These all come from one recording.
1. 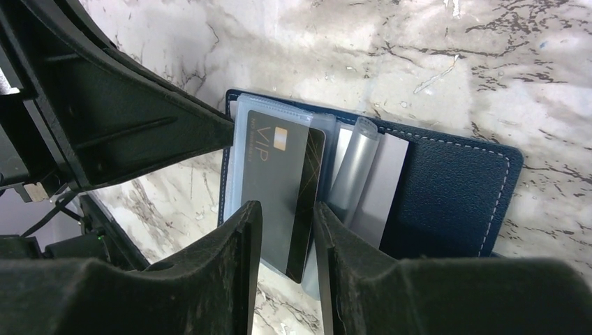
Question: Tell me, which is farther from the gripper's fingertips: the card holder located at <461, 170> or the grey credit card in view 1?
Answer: The card holder.

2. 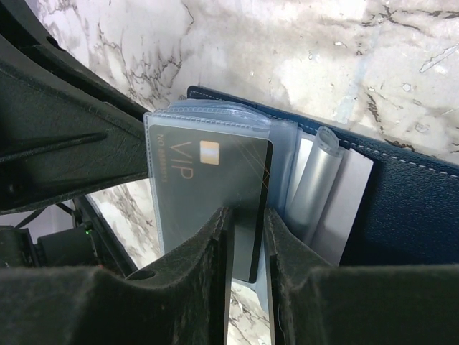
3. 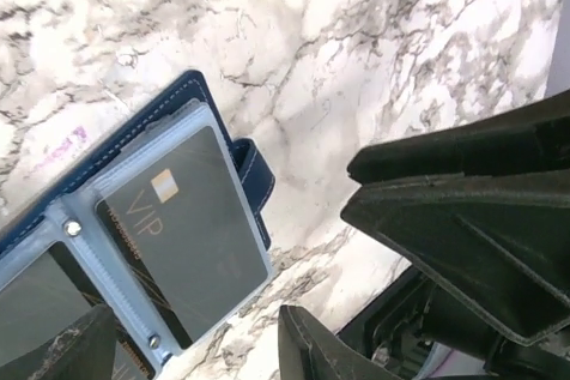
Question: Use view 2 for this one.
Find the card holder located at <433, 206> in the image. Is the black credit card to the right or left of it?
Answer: Left.

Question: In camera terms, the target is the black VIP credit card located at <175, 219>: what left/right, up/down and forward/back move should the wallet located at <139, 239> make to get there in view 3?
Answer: Right by 1.3 cm, then up by 0.7 cm, then forward by 0.7 cm.

